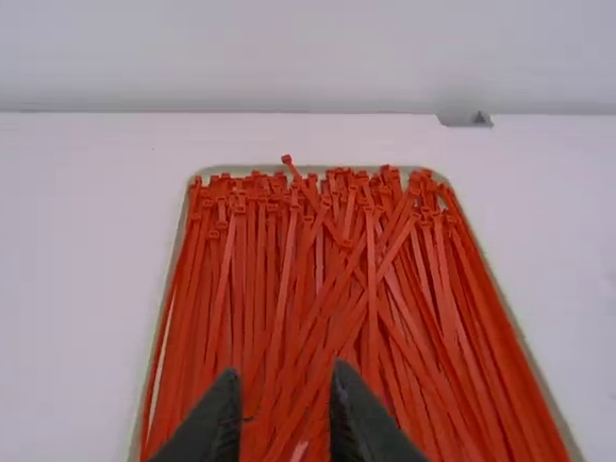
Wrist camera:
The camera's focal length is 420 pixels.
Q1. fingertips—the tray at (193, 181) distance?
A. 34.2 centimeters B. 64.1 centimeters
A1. A.

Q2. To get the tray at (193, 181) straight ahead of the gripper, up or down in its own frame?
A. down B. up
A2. A.

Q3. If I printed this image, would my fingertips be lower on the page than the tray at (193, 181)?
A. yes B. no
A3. A.

